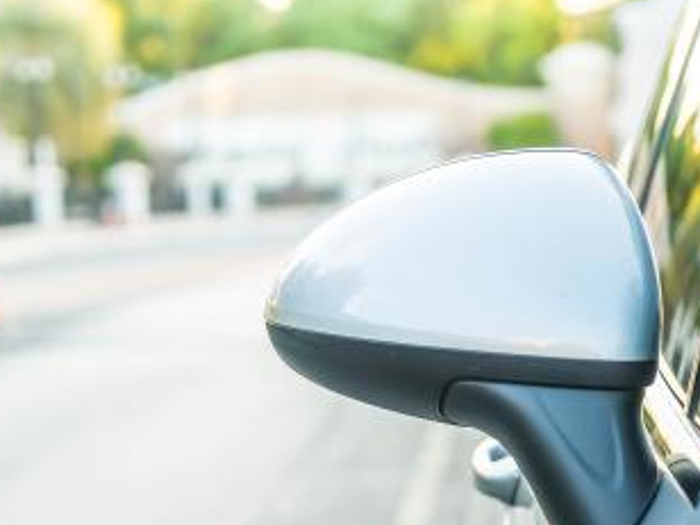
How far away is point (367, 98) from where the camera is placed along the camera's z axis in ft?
244

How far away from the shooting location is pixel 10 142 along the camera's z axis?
57.0 m

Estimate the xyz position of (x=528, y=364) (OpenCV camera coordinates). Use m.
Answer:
(0.13, 0.07, 1.25)

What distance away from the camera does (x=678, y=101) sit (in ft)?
7.04

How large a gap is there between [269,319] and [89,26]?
58.3 m

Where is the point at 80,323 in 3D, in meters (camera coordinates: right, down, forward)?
(-2.82, 0.64, 18.55)

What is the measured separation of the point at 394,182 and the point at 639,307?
0.87 feet

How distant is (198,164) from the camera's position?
69678mm

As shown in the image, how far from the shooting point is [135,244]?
138 feet

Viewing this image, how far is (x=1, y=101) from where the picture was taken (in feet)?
186

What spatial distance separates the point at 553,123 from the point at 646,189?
57.2 meters

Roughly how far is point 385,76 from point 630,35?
5301cm

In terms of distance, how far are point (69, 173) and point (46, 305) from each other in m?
39.7

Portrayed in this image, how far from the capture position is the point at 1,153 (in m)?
55.6

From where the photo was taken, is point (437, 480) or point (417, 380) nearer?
point (417, 380)

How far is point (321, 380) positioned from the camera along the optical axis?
4.55 ft

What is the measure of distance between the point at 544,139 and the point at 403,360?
62.0 metres

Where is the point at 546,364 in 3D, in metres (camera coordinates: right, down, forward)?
(0.14, 0.07, 1.24)

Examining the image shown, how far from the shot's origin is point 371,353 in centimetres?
130

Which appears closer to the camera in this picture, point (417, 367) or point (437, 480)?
point (417, 367)
